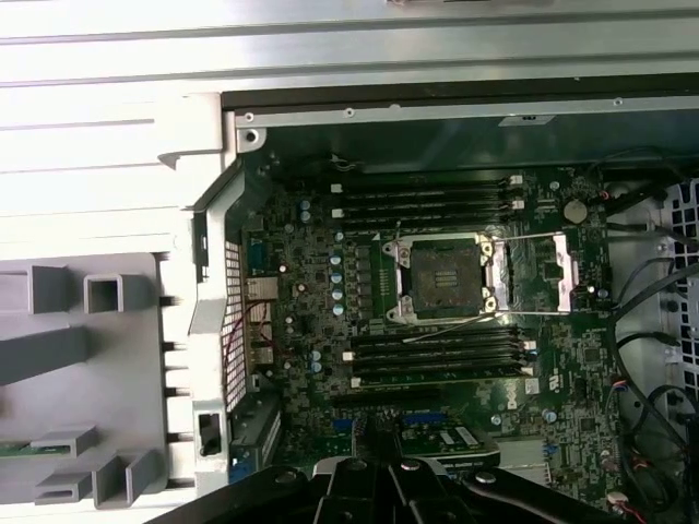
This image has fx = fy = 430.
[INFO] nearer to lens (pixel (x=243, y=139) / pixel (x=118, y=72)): pixel (x=243, y=139)
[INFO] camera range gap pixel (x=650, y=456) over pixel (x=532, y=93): 0.146 m
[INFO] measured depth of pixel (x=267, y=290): 0.330 m
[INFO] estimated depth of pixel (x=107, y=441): 0.368 m
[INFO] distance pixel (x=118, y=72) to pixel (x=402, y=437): 0.392 m
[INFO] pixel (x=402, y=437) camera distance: 0.320 m
